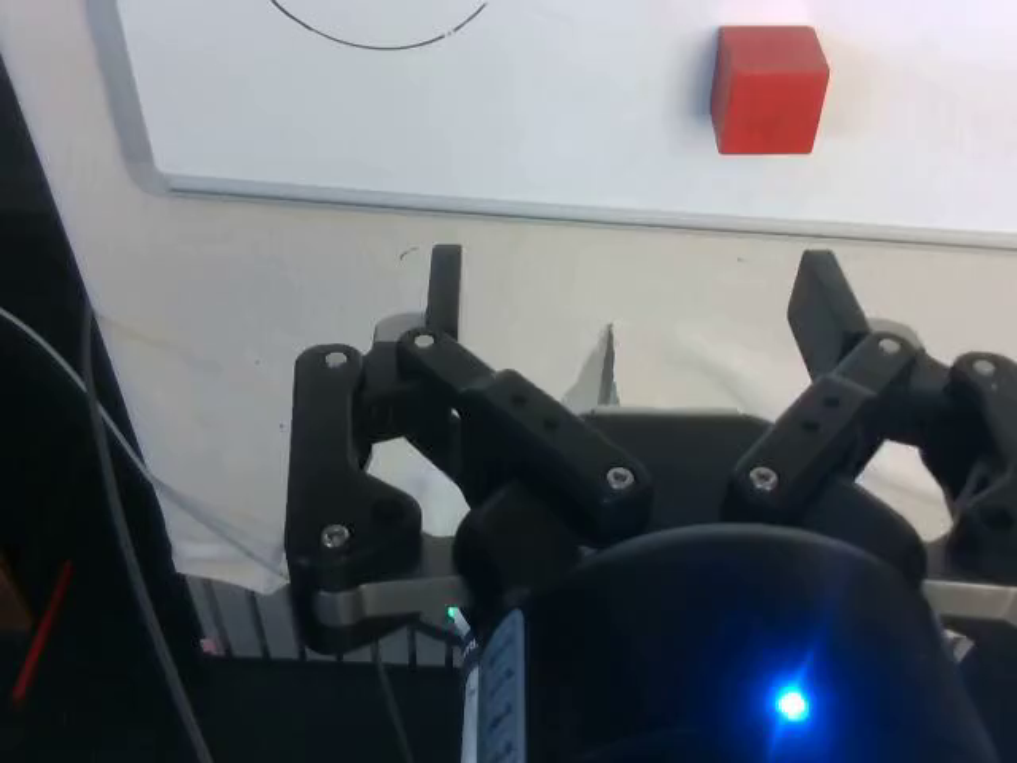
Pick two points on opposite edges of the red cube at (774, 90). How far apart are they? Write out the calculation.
Physical span ≈ 6.3 cm
Endpoints: (711, 90), (827, 90)
Span in pixels = 827 − 711 = 116 px
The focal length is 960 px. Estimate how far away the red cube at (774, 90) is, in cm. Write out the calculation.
Distance from the camera = focal length × physical span ÷ span in pixels = 960 × 6.3 ÷ 116 = 52.1 cm
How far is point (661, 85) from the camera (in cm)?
55.0
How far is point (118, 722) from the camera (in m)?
1.067
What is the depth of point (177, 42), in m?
0.544
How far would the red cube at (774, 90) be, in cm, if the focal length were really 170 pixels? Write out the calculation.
Distance from the camera = focal length × physical span ÷ span in pixels = 170 × 6.3 ÷ 116 = 9.2 cm
